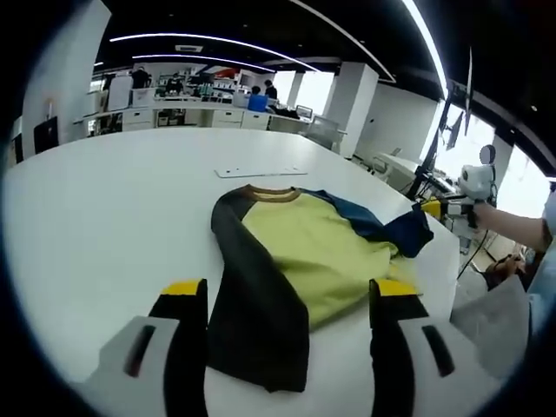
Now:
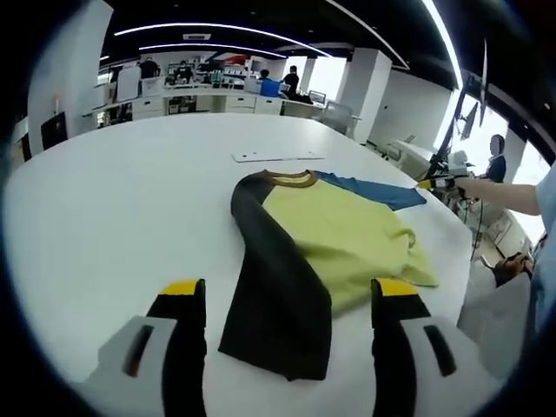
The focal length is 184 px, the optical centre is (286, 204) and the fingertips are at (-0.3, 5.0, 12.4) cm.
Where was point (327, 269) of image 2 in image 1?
[304, 283]
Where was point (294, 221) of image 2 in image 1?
[272, 237]
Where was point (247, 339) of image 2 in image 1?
[226, 350]
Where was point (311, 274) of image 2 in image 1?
[288, 288]
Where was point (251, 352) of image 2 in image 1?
[230, 363]
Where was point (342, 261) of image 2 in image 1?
[320, 275]
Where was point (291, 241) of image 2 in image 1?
[269, 257]
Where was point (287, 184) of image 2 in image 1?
[269, 200]
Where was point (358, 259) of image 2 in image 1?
[336, 273]
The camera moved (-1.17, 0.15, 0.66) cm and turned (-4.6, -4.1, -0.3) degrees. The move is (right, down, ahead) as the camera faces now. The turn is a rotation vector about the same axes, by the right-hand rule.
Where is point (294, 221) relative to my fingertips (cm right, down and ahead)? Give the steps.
Same point in image 1: (272, 237)
Lens distortion: small
Without the rotation = (272, 237) rotated by (4.6, 4.1, 0.3) degrees = (285, 222)
Disparity in x = 285 − 294 = -9 px, too small to triangulate
Depth ≈ 29.5 cm
Right of the camera ≈ 1.2 cm
Down from the camera ≈ 2.9 cm
Offset = (right, down, depth) − fingertips = (1.2, 2.9, 29.5) − (-0.3, 5.0, 12.4) = (1.5, -2.1, 17.1) cm
Is that point where the fingertips would close? no
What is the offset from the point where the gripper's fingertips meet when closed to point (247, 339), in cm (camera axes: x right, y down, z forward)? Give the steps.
Same point in image 1: (226, 350)
Lens distortion: too large to triangulate
Depth ≈ 13.8 cm
Right of the camera ≈ -3.8 cm
Down from the camera ≈ 13.0 cm
Offset = (right, down, depth) − fingertips = (-3.8, 13.0, 13.8) − (-0.3, 5.0, 12.4) = (-3.5, 8.0, 1.4) cm
Is that point where the fingertips would close? no
